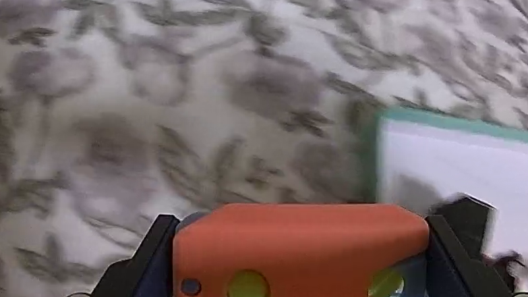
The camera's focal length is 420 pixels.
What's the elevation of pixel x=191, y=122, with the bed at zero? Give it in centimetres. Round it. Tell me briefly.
It's 0 centimeters up.
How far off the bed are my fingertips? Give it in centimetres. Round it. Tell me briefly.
I'd estimate 12 centimeters.
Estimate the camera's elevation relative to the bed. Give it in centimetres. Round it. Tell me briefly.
The camera is at 24 centimeters.
